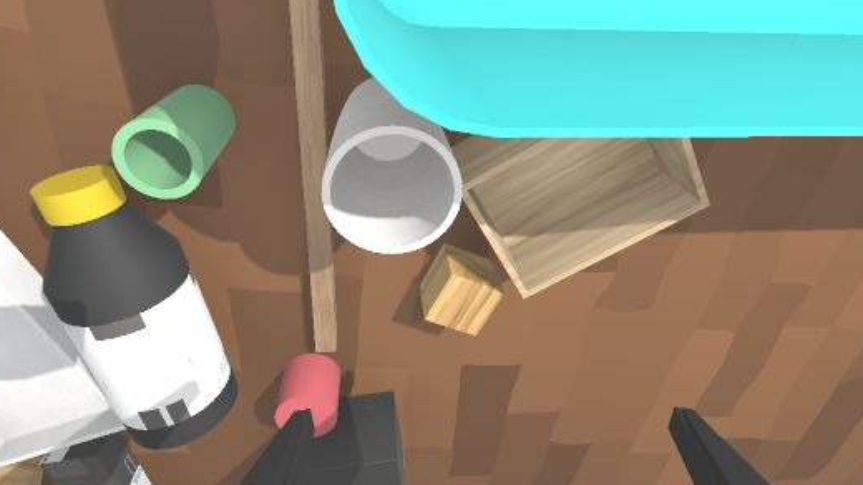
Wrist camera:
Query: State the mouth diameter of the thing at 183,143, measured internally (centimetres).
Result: 2.3 cm
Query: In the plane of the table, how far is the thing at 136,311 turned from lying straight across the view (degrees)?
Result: 84 deg
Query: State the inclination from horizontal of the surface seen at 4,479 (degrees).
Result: 90 deg
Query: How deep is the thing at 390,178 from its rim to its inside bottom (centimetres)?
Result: 7.4 cm
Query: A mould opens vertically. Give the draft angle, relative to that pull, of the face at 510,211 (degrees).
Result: 90 deg
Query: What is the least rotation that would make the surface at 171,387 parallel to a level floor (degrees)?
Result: 30 deg
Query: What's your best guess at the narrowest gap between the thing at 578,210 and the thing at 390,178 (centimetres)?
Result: 1.0 cm
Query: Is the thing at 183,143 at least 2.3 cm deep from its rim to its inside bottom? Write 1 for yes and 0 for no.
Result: 1
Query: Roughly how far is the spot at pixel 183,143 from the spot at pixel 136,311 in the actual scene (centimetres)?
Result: 8.1 cm
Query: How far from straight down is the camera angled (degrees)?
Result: 31 deg
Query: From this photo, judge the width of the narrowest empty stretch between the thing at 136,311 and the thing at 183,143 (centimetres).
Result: 1.9 cm
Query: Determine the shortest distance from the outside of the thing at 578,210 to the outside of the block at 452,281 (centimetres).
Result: 0.8 cm
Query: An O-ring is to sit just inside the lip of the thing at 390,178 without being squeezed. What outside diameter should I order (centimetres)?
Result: 4.0 cm
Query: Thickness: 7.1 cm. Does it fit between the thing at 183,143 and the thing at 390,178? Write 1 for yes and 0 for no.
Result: 0
